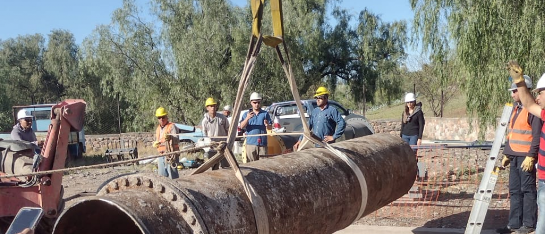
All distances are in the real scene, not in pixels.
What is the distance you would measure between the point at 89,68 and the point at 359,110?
14.2m

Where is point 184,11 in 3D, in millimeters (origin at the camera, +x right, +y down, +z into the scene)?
(-4066, -4877, 22062)

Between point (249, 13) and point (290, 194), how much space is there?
2005cm

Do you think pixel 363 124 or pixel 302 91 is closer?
pixel 363 124

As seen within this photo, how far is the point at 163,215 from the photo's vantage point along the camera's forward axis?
219 cm

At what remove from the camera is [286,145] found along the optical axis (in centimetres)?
1019

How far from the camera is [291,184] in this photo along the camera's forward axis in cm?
287

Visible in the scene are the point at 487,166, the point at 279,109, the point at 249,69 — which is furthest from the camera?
the point at 279,109

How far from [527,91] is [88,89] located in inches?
1098

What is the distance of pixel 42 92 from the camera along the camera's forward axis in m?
32.7

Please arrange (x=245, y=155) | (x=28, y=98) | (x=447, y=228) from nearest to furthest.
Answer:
(x=447, y=228) < (x=245, y=155) < (x=28, y=98)

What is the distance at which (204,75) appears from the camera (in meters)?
21.1

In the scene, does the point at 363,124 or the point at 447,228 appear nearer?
the point at 447,228

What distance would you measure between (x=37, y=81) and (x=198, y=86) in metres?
16.5

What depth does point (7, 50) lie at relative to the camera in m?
33.4

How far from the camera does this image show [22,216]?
2.45 m

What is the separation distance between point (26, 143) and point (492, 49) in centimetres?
915

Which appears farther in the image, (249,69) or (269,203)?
(249,69)

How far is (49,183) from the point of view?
14.7 ft

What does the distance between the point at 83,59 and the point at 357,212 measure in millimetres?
21538

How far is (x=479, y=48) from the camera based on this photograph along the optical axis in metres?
10.5

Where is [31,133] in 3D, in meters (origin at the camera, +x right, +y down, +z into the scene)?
(-3.85, 0.26, 7.62)

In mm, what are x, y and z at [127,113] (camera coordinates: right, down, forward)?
(-6993, -167, 23047)
